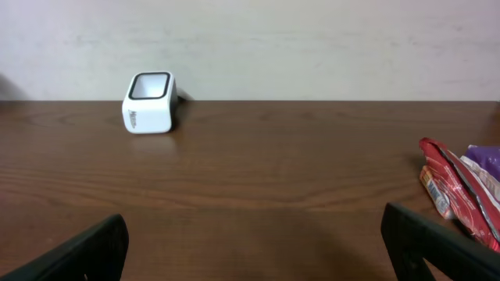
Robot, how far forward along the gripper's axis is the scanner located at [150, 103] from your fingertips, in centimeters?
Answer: 36.8 cm
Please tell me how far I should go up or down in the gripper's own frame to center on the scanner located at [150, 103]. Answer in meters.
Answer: Down 0.059 m
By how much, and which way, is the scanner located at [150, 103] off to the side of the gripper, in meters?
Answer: Left 0.178 m
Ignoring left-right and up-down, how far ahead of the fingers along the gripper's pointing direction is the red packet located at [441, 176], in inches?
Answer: 7.6 in
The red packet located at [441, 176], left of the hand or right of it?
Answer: Right
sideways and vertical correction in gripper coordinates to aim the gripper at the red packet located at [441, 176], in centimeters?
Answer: Right 23.8 cm / down 9.9 cm
